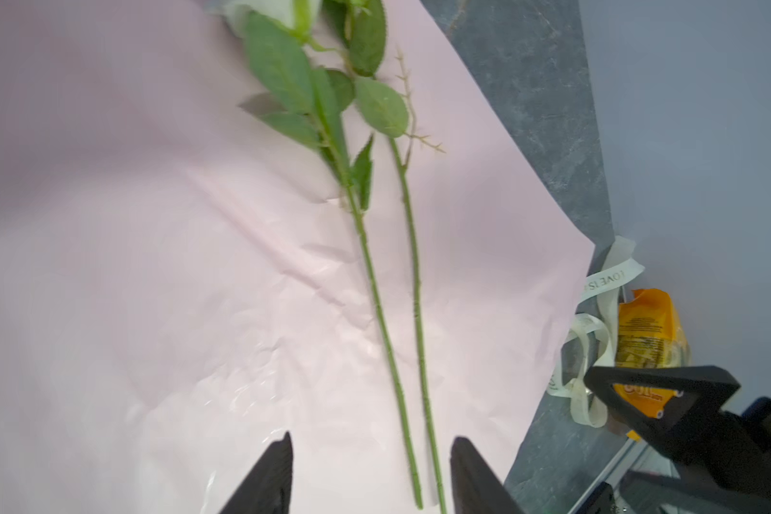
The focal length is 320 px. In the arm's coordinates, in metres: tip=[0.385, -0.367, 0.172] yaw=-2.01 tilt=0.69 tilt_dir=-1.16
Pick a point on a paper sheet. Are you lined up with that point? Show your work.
Paper sheet: at (134, 318)
Spot straight below the gripper: (252, 358)
Offset right in the picture ≈ -0.070 m
Offset up in the picture ≈ 0.030 m
Picture right, in the arm's axes = (cos(yaw), sin(yaw)) = (cos(-2.01), sin(-2.01)) = (-0.425, -0.905)
Picture up, in the arm's axes = (-sin(yaw), cos(yaw)) = (0.905, -0.425)
Move = offset right × picture right + offset up × picture up = -0.070 × (-0.425, -0.905) + 0.030 × (0.905, -0.425) = (0.057, 0.051) m
Goal = tip + move = (0.385, -0.367) + (0.057, 0.051) = (0.442, -0.316) m
Distance to move = √(0.057² + 0.051²) = 0.076 m
Lined up (within 0.02 m)? 0.076 ≥ 0.02, so no
